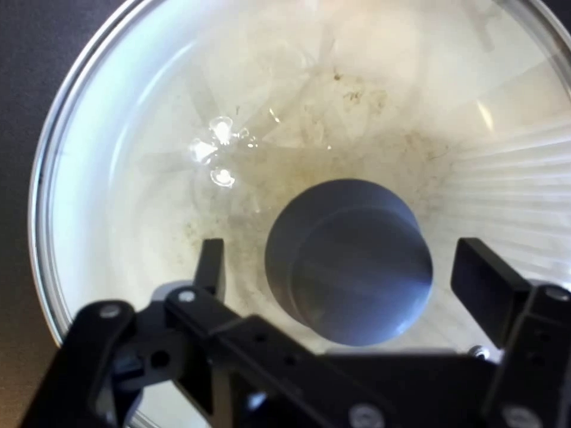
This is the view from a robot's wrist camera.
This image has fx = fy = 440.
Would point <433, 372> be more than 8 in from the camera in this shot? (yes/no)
No
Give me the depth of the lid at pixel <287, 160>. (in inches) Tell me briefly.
Measured from the camera, the lid at pixel <287, 160> is 10 in away.
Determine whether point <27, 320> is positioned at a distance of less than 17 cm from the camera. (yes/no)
No
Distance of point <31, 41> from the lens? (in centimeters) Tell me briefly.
The camera is separated from point <31, 41> by 24 cm.
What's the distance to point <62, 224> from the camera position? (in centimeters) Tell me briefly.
The z-distance from the camera to point <62, 224> is 20 cm.
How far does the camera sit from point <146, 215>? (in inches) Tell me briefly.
Point <146, 215> appears at a camera distance of 10 in.
